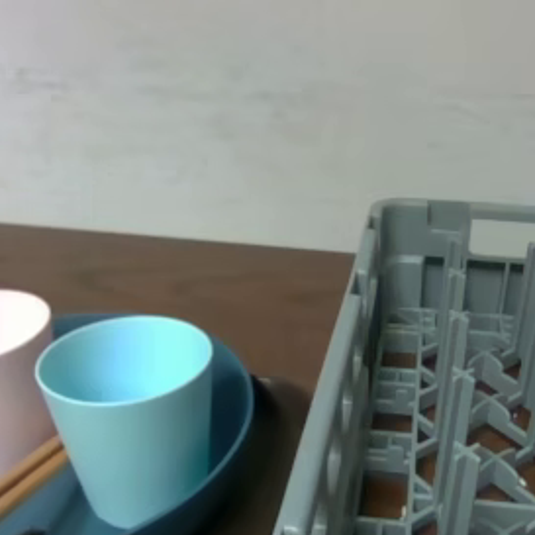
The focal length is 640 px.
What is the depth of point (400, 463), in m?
0.347
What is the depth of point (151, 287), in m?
0.543
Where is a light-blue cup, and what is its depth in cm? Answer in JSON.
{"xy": [122, 373], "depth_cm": 31.4}
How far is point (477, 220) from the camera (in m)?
0.470
